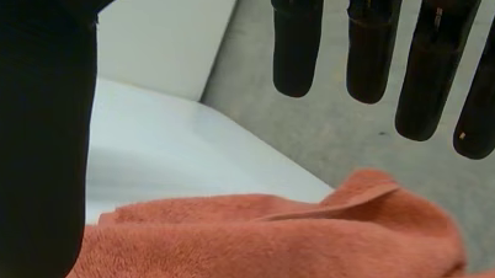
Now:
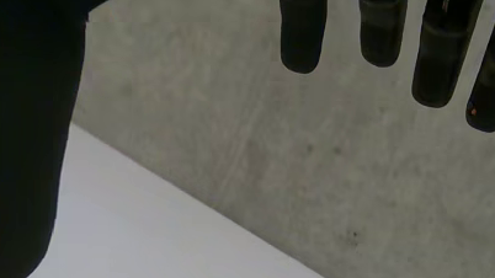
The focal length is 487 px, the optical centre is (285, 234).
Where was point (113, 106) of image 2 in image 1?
[359, 151]
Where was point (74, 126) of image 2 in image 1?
[309, 171]
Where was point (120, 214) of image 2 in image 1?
out of view
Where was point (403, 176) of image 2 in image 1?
out of view
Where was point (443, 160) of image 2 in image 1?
out of view
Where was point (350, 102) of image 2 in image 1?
out of view
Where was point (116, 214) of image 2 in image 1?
out of view
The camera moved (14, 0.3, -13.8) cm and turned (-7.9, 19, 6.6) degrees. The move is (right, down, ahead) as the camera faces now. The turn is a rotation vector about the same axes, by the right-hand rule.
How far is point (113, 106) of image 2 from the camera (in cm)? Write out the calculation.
Same point in image 1: (359, 151)
Lens distortion: small
Without the rotation = (359, 151) rotated by (7.9, -19, -6.6) degrees = (181, 79)
Parallax in x = 181 - 113 = 68 px
Pixels from centre = 181 - 285 = -104 px
Depth = (focal length * move right - pixels from centre * move ahead) / parallax = (487 * 14 - (-104) * (-13.8)) / 68 = (6818 - 1435.2) / 68 = 5382.8 / 68 = 79.2 cm
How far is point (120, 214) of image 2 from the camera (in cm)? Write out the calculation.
Same point in image 1: out of view, so can't triangulate
Estimated depth: about 58.7 cm
